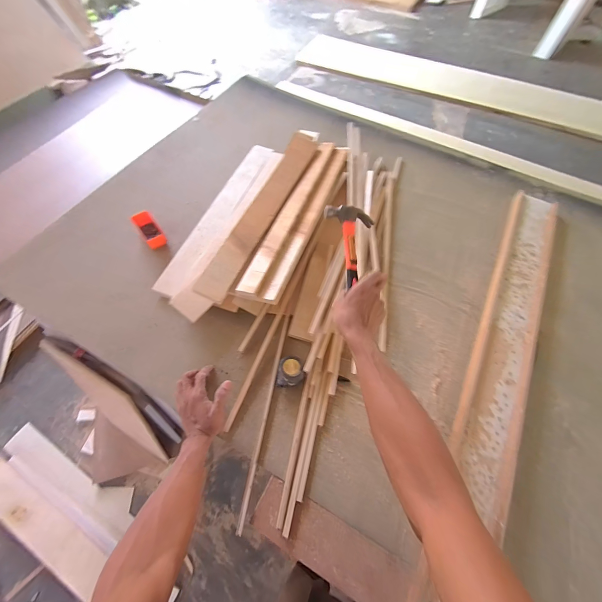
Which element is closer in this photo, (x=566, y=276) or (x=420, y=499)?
(x=420, y=499)

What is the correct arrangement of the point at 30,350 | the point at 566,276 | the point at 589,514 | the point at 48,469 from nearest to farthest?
1. the point at 589,514
2. the point at 566,276
3. the point at 48,469
4. the point at 30,350

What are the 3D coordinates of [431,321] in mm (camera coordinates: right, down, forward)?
(332, 51, 711)

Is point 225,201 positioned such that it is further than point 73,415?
No

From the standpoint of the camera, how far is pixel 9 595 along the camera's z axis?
1.021 meters

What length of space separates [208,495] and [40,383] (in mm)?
998

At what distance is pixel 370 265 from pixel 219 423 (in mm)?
526

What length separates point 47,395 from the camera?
51.62 inches

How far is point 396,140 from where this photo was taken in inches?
40.22

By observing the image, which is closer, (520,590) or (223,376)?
(520,590)

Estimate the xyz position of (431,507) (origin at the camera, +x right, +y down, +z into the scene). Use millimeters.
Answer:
(131, 209, 281)

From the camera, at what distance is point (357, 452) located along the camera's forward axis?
1.846ft

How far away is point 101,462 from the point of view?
120.2cm

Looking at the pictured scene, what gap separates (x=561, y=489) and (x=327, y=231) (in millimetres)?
758

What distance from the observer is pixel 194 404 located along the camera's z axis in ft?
1.811

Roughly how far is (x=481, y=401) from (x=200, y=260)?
74.7 cm

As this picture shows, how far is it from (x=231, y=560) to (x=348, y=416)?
98.1 centimetres

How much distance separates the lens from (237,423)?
0.584 metres

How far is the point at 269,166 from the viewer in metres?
0.915

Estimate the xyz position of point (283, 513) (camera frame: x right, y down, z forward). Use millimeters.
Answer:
(-33, 392, 514)

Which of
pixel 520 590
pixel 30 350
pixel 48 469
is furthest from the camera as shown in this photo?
pixel 30 350

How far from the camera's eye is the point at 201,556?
108.0 cm

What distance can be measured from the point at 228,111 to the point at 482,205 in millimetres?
990
